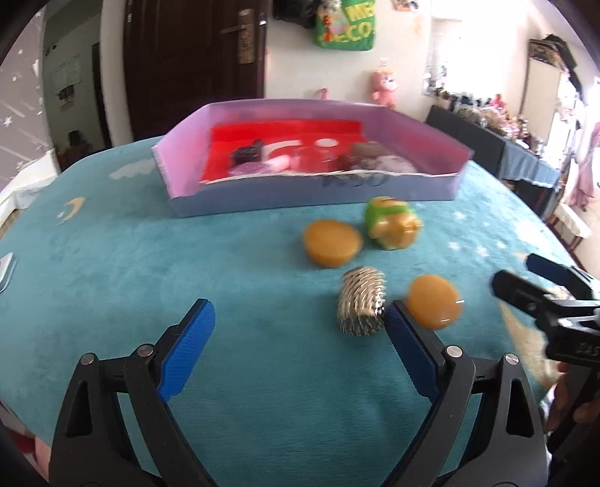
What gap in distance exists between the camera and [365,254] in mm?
166

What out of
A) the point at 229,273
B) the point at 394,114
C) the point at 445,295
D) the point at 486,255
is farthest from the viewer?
the point at 394,114

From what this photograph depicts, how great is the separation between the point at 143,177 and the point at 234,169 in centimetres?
15.4

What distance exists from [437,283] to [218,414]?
0.142 m

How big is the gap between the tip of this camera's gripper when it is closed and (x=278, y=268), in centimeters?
2.9

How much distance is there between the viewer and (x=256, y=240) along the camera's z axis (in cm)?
17.2

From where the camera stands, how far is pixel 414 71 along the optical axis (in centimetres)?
104.4

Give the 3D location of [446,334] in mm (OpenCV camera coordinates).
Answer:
(93, 60, 114)

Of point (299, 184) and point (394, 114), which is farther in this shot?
point (394, 114)

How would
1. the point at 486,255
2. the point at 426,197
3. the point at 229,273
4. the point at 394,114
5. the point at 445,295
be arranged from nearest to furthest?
1. the point at 445,295
2. the point at 229,273
3. the point at 486,255
4. the point at 426,197
5. the point at 394,114

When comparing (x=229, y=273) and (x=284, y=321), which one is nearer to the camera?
(x=284, y=321)

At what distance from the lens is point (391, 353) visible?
0.108 meters

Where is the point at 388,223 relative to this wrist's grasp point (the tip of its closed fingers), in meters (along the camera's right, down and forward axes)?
(0.063, -0.046, 0.021)

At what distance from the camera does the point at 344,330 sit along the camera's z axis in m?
0.113

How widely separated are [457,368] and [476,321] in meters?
0.096

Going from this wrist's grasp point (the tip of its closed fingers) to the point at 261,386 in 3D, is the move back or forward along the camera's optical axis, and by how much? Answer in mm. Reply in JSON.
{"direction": "back", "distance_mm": 36}

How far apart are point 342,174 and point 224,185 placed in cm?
9.1

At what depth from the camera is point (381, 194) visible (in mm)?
210

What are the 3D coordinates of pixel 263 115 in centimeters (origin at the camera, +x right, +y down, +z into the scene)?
(-5.5, -19.8, 33.0)

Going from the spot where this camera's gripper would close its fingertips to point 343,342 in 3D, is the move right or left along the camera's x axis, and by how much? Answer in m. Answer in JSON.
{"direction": "right", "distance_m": 0.025}

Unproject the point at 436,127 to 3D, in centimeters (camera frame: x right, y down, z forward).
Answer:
(90.7, -73.1, 119.1)

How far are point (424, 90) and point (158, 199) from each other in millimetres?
1648

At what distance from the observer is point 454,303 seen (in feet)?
0.372

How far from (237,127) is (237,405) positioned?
0.354 metres

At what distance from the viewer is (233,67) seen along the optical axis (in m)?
0.745

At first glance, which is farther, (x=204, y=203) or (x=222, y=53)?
(x=222, y=53)

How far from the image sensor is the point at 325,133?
1.184 feet
